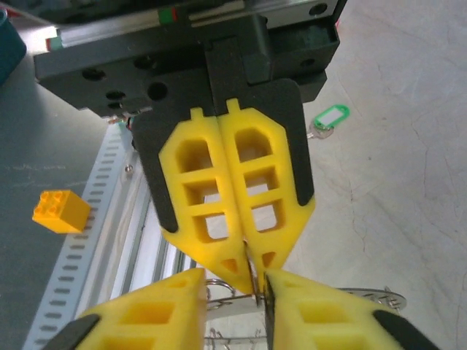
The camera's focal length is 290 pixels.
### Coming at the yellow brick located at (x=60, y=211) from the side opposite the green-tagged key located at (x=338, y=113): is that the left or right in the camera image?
left

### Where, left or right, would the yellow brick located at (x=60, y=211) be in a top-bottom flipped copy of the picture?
left

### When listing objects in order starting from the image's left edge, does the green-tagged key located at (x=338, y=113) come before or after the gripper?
after

